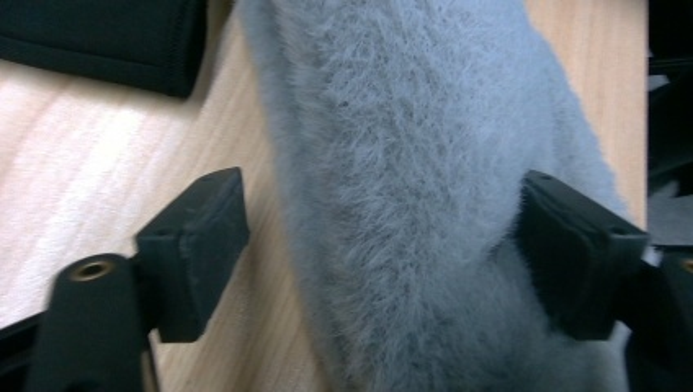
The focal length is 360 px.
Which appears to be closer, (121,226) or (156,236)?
(156,236)

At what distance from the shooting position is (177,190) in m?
0.11

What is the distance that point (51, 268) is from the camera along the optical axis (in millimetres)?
92

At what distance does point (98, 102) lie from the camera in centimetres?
10.6

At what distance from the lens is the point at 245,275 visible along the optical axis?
10.6 centimetres

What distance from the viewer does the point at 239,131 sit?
11.7 centimetres

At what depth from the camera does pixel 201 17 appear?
11.4 centimetres

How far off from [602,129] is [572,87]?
25 millimetres

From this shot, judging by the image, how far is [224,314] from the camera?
0.10 metres

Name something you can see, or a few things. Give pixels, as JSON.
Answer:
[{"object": "fuzzy grey mitten", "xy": [409, 187]}]

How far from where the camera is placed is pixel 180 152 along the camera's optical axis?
11.0 cm

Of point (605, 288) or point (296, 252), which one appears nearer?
point (605, 288)

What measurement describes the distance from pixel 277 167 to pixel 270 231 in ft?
0.07

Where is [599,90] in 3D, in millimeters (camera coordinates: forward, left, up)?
(178, -128, 54)

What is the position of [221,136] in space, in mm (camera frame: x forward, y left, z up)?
(115, 41, 19)

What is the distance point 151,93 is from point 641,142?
0.723 ft

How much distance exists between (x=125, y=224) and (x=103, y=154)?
2.2 cm

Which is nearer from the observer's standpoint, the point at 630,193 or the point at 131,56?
the point at 131,56
